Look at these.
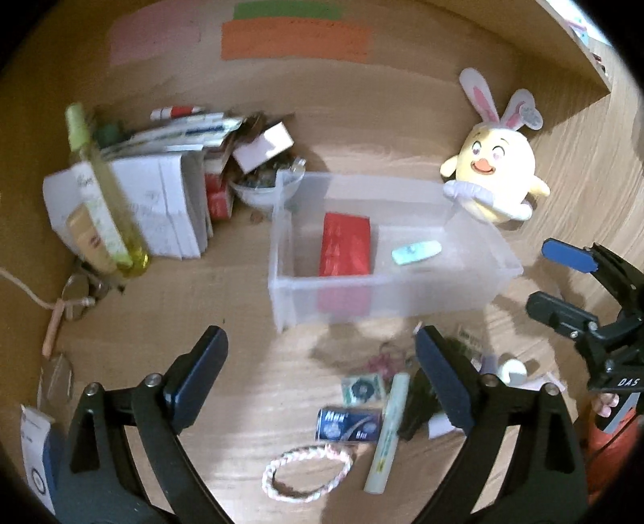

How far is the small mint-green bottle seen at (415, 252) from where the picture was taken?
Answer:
About 11.3 inches
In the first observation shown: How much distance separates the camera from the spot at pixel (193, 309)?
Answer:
About 9.0 inches
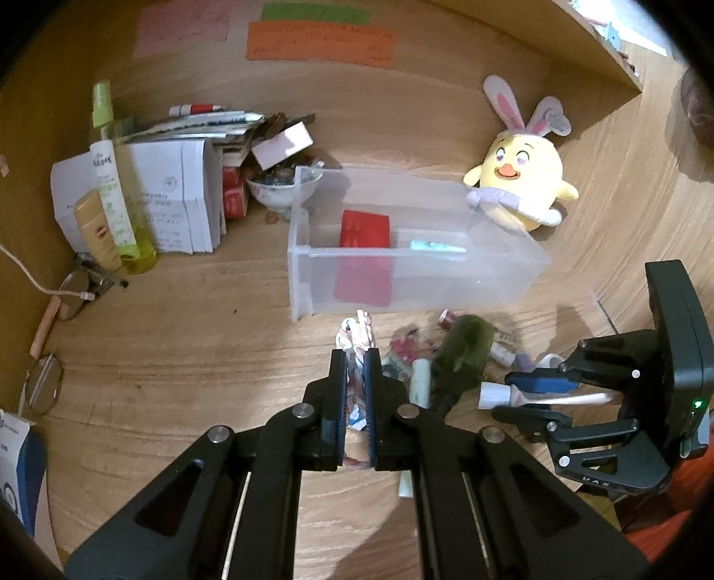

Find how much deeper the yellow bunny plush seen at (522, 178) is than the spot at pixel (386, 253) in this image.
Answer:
About 5.7 inches
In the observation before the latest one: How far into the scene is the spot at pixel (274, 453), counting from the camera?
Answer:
About 5.8 inches
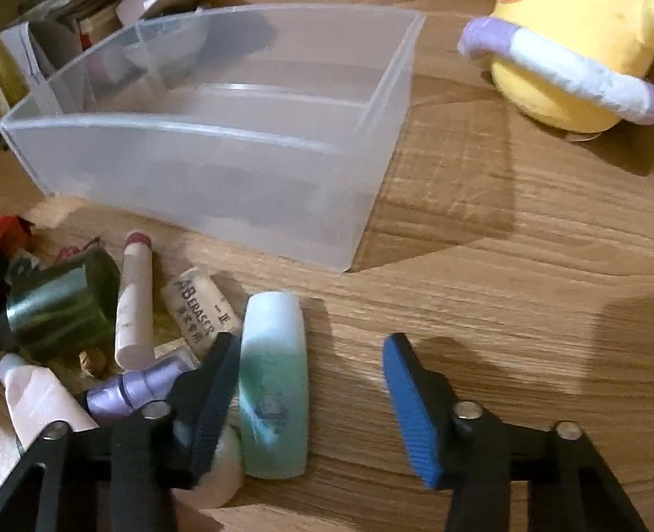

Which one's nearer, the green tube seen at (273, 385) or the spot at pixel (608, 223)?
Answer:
The green tube seen at (273, 385)
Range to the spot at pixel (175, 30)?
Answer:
About 9.1 inches
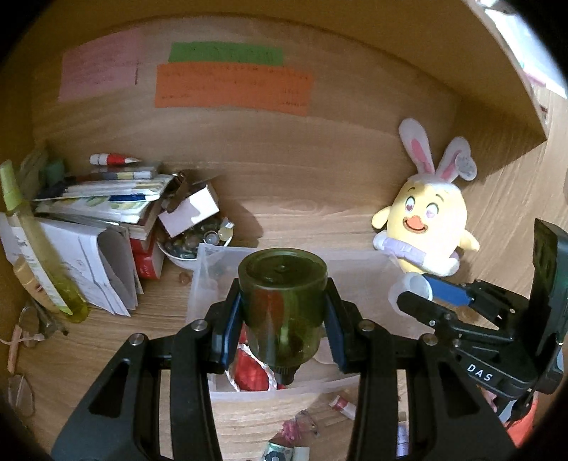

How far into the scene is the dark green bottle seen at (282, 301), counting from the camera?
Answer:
About 3.3 inches
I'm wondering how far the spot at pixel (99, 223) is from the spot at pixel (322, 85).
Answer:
About 12.4 inches
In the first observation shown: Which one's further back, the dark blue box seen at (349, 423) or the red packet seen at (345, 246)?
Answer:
The red packet
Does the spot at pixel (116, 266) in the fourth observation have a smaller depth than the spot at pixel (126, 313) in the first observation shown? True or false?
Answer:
True
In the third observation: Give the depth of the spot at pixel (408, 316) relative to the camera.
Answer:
About 5.7 inches
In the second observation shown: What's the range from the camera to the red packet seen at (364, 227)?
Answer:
About 12.0 inches
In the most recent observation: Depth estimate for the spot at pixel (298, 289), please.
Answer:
About 3.3 inches
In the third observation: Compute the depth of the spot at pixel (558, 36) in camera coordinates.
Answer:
About 5.4 inches
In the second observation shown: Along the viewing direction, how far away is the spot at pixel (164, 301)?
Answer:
About 8.8 inches
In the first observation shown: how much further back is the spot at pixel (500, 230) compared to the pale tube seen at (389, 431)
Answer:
About 8.7 inches
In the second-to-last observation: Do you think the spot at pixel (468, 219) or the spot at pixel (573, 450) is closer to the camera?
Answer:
The spot at pixel (573, 450)
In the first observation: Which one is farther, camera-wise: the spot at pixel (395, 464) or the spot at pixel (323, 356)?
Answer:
The spot at pixel (323, 356)
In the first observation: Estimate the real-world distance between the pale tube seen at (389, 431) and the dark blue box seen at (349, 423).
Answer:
About 1.3 inches
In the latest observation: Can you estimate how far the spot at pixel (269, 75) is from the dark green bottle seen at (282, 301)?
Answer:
About 10.7 inches
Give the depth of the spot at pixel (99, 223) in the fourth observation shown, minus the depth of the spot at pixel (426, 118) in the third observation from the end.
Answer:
-8.9 inches
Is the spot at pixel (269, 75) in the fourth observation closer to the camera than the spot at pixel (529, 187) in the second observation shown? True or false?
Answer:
True
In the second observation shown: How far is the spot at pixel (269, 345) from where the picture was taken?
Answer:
About 8.4 inches
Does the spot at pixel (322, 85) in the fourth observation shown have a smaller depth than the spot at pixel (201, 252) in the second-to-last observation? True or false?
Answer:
False
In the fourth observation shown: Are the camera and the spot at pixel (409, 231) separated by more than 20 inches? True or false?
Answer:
False
